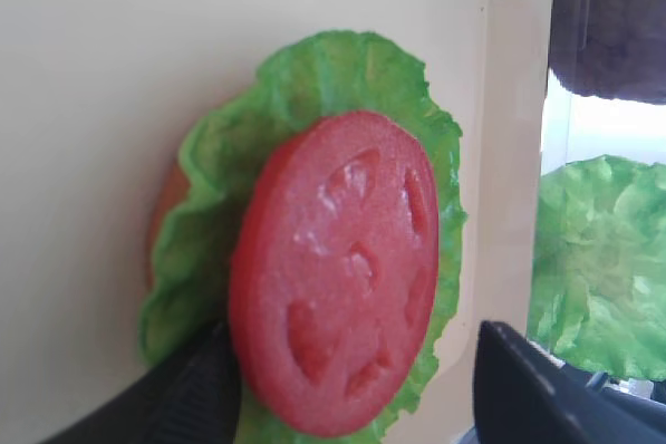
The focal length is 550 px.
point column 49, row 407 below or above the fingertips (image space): Below.
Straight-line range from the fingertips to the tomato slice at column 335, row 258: 21 mm.
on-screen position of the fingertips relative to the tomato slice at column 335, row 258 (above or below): Below.
